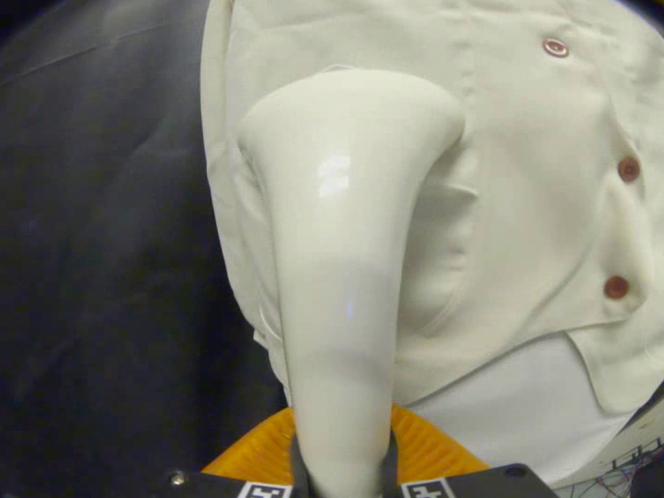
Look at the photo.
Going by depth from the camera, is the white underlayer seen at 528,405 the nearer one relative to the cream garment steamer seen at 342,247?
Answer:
No
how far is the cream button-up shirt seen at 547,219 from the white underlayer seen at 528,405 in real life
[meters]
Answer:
0.156 meters
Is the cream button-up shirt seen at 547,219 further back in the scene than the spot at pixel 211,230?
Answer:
No
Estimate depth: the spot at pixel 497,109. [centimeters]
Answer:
11.8 centimeters
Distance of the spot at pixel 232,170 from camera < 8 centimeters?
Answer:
No
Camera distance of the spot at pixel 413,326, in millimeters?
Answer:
171 millimeters
